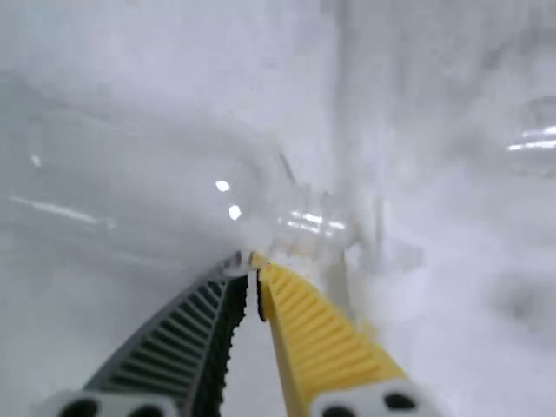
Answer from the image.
### What depth does the camera see the spot at pixel (175, 334) at? A rough figure will do. Write numbers in words.
Nine centimetres

### What is the depth value of the spot at pixel (253, 96)? A rough figure will do. Write numbers in words.
Twelve centimetres

### how far between the spot at pixel (176, 286) and the spot at pixel (253, 96)
A rough figure will do. Write numbers in words.
Seven centimetres

### What depth would a depth sensor at the camera report for the spot at pixel (46, 347)? A rough figure will do. Write numbers in words.
Fourteen centimetres

### Estimate depth: the spot at pixel (176, 286). A rough figure will do. Write numbers in words.
Fourteen centimetres

